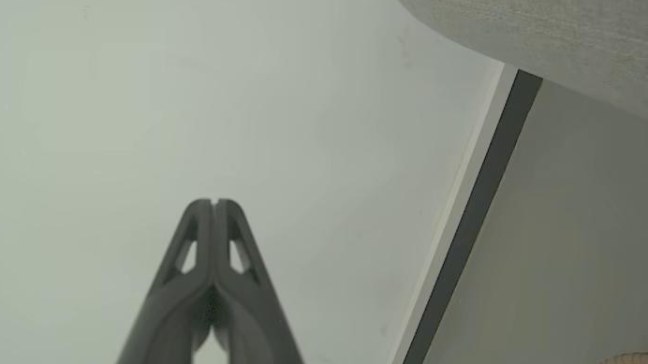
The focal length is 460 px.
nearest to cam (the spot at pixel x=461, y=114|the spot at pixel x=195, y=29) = the spot at pixel x=195, y=29
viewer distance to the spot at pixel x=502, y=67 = 26.5 inches
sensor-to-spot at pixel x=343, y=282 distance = 31.0 inches
